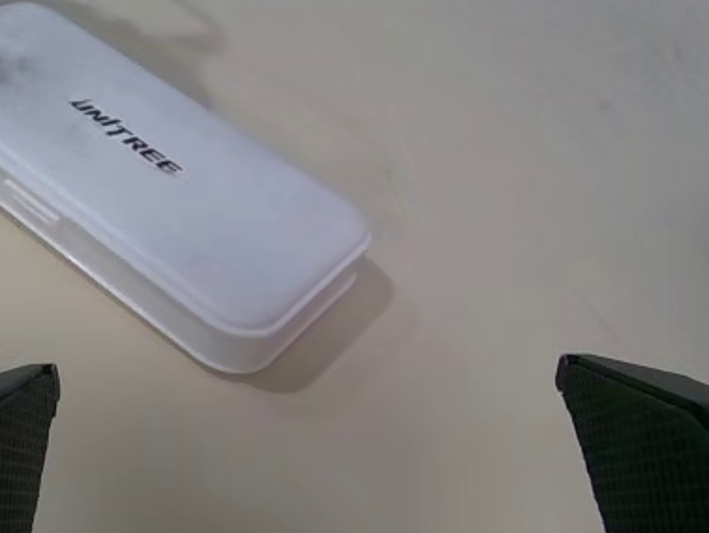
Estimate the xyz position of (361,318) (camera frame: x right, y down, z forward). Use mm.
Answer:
(2, 17, 249)

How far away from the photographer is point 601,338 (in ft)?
0.91

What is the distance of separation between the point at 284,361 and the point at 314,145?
0.11 m

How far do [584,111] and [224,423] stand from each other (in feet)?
0.91

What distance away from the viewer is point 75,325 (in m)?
0.21

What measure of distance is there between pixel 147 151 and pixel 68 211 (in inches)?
1.38

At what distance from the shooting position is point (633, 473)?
0.09m

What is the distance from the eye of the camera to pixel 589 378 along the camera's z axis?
9.9 centimetres

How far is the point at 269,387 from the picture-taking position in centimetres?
21.7

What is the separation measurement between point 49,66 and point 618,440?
8.88 inches

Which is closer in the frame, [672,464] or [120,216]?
[672,464]

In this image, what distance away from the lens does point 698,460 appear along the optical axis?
76 millimetres

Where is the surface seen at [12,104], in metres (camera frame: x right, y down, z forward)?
(-0.110, -0.053, 0.230)

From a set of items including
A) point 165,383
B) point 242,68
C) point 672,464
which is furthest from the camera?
point 242,68

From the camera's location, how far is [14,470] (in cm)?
8.0

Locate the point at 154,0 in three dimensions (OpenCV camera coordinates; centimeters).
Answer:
(-9.4, -12.4, 34.5)

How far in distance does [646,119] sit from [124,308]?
31.0 cm

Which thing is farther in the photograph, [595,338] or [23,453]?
[595,338]

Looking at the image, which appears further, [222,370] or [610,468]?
[222,370]

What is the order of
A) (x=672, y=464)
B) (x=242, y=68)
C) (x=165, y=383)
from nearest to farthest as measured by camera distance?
1. (x=672, y=464)
2. (x=165, y=383)
3. (x=242, y=68)

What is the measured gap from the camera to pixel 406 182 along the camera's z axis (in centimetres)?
30.9

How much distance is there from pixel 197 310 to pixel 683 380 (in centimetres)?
14.1

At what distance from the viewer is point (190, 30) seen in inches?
13.24
